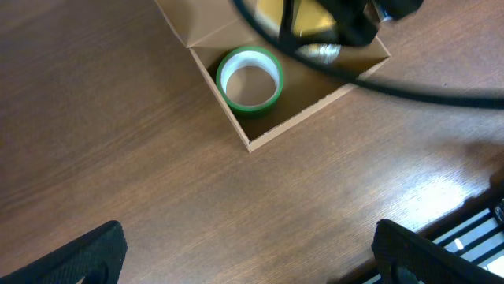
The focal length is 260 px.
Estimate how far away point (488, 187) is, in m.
0.366
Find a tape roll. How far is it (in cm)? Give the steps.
Pixel: (249, 56)
Edges: (232, 51), (270, 108)
Apparent size = √((270 − 232)² + (108 − 51)²) = 69 px
Real size ≈ 9.2 cm
Depth = focal length × real size / apparent size = 260 × 9.2 / 69 = 34.7 cm
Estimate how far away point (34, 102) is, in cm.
39.4
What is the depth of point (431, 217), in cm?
36.3
